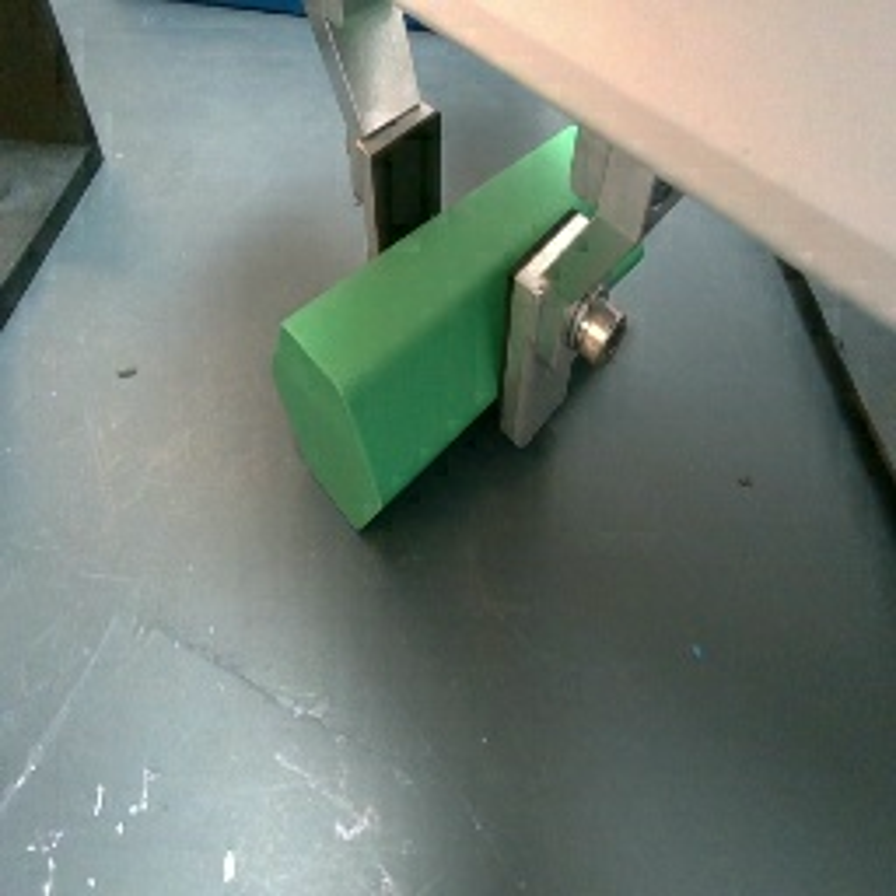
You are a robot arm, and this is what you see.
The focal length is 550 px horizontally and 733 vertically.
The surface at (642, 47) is 85 mm above the work surface.
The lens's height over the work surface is 112 mm.
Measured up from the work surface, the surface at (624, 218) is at 53 mm.
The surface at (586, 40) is 83 mm above the work surface.
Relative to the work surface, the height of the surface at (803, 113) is 85 mm.
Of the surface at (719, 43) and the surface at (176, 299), the surface at (719, 43) is higher.
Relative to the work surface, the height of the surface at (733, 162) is 80 mm.
